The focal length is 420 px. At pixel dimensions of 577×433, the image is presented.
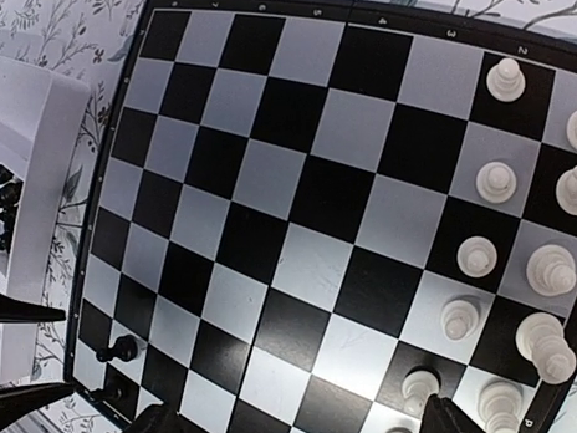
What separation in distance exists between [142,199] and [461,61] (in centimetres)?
17.9

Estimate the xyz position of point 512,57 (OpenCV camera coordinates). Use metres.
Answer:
(0.092, -0.065, 0.149)

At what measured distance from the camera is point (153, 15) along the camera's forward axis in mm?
232

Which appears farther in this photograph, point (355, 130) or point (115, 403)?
point (115, 403)

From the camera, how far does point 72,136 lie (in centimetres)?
27.9

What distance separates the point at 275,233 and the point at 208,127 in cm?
6.6

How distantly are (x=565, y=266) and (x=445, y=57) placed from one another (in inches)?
3.82

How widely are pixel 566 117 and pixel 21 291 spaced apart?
35.8 centimetres

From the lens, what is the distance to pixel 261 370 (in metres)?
0.197

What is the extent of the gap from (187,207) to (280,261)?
0.196 ft

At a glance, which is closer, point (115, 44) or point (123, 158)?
point (123, 158)

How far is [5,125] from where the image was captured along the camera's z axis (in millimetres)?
335

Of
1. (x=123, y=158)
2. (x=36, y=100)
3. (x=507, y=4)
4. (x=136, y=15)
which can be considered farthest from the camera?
(x=36, y=100)

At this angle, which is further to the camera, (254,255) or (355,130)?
(254,255)

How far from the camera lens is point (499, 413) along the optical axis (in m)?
0.130

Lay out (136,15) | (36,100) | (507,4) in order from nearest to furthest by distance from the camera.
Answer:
(507,4) → (136,15) → (36,100)

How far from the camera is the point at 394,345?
0.170m

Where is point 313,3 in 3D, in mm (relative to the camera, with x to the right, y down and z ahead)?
(12, -103, 187)

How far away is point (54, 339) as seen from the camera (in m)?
0.297

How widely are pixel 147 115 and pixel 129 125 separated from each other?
0.049ft

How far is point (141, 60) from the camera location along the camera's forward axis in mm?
234

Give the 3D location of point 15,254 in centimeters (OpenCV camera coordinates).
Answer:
(-19.9, 2.8, 26.5)

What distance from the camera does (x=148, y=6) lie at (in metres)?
0.235
